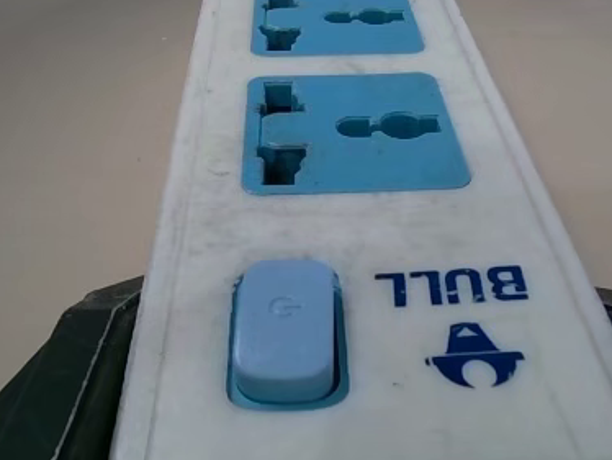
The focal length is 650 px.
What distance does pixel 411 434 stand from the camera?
0.061 m

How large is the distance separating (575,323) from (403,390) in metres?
0.021

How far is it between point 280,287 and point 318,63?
0.055 metres

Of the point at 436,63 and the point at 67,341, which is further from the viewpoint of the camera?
the point at 436,63

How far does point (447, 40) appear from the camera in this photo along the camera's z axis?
0.394 ft

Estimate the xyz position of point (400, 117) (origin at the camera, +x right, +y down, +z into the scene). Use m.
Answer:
(0.015, -0.018, 0.101)

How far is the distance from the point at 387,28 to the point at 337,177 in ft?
0.155

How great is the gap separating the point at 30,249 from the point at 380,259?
9.2 cm

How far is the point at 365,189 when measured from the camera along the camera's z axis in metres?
0.086

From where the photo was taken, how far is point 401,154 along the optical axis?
0.093 m

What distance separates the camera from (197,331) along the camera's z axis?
69 mm

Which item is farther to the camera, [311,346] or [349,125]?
[349,125]

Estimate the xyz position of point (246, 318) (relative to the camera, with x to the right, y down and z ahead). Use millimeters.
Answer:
(-6, 9, 68)

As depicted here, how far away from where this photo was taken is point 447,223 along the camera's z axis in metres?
0.081

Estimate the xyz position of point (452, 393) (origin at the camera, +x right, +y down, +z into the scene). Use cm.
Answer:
(1.5, 1.6, 6.4)

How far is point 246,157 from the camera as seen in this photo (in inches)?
3.62

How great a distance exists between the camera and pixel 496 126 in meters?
0.099

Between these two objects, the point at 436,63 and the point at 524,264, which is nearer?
the point at 524,264

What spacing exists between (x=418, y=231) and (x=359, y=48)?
1.94 inches

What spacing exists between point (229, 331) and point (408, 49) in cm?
6.9

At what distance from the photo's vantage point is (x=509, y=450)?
0.197 feet
